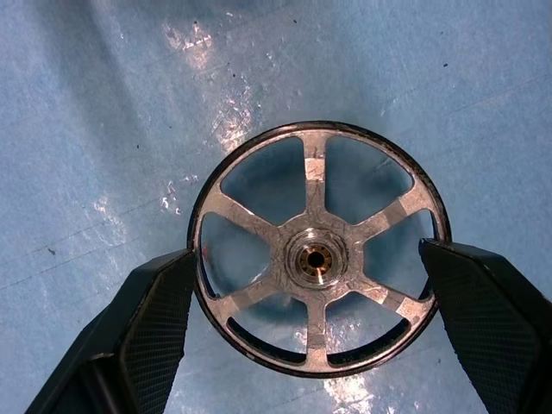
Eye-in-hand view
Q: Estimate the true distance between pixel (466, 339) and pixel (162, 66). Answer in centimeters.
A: 12.9cm
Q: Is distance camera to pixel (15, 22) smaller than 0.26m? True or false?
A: True
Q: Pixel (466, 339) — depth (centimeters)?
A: 8.2cm
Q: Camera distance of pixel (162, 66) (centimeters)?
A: 12.4cm
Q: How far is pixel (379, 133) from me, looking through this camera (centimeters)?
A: 12.9cm
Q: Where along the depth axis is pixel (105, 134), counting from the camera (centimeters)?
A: 12.8cm
